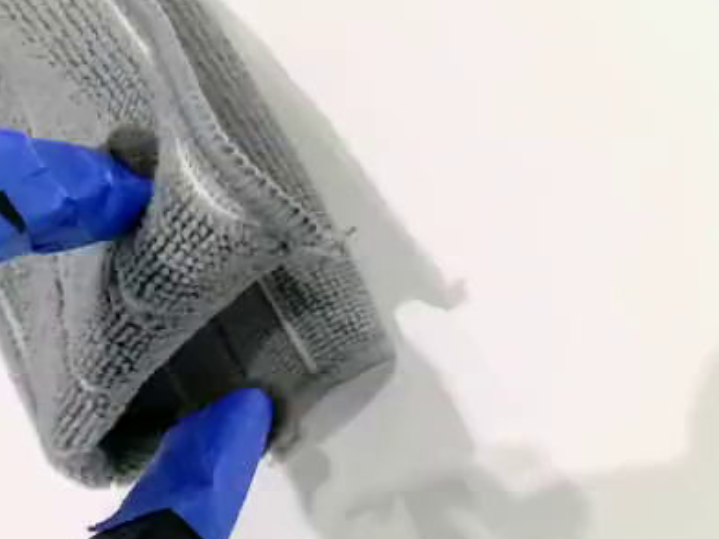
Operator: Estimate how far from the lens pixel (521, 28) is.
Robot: approximately 15.4 cm
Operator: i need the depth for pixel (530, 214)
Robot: approximately 15.6 cm
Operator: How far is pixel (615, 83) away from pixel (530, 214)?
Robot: approximately 2.6 cm
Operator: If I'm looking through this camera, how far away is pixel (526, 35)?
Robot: approximately 15.4 cm
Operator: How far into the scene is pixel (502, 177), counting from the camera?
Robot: approximately 15.7 cm
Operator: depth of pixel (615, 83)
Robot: approximately 14.8 cm
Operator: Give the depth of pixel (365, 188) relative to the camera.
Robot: approximately 16.8 cm
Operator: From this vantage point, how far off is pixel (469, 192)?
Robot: approximately 16.0 cm
